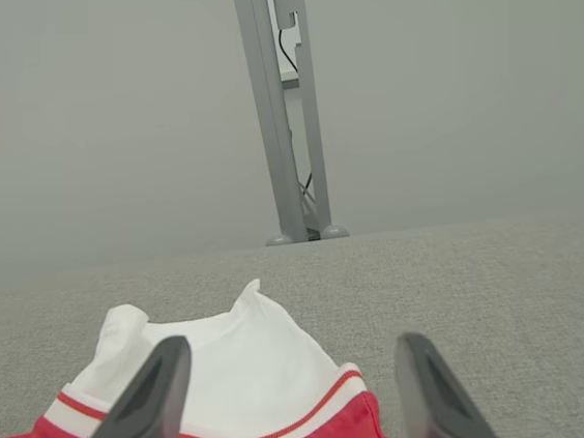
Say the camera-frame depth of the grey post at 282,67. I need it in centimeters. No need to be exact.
64 cm
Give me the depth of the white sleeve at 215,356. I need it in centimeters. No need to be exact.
26 cm
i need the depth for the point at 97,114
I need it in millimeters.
649 mm
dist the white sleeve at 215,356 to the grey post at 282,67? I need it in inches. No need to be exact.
18 in
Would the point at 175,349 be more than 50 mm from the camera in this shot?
Yes
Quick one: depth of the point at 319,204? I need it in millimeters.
706 mm
